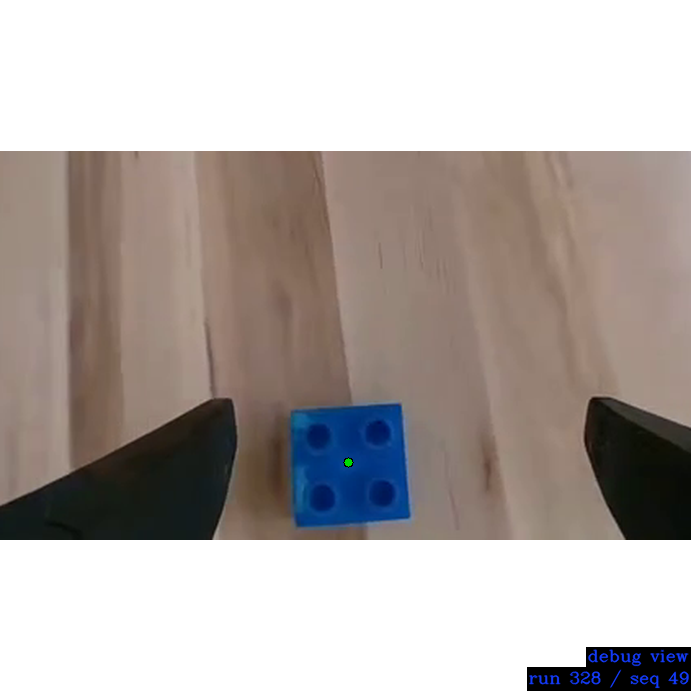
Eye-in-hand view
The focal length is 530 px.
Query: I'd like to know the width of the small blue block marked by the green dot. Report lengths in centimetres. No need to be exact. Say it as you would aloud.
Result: three centimetres
